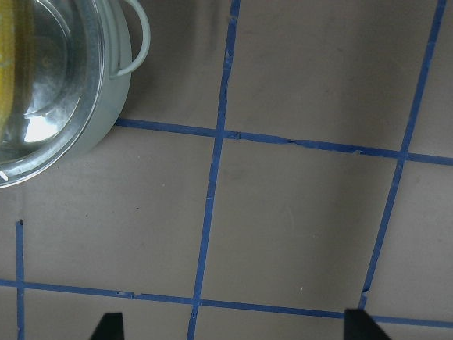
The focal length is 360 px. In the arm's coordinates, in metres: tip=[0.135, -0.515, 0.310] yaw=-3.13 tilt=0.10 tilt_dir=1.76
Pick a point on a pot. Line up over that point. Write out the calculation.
Pot: at (105, 109)
Spot straight below the gripper: (209, 181)
Error right in the image ~ -0.102 m
Error up in the image ~ 0.092 m
Image right, in the arm's axes = (cos(yaw), sin(yaw)) = (cos(-3.13), sin(-3.13)) = (-1.000, -0.012)
Image up, in the arm's axes = (-sin(yaw), cos(yaw)) = (0.012, -1.000)
Move = error right * image right + error up * image up = -0.102 * (-1.000, -0.012) + 0.092 * (0.012, -1.000) = (0.103, -0.091) m
Target = tip + move = (0.135, -0.515) + (0.103, -0.091) = (0.238, -0.606) m
Length of the move = sqrt(0.103**2 + (-0.091)**2) = 0.137 m
Already lined up (within 0.02 m)? 0.137 >= 0.02, so no
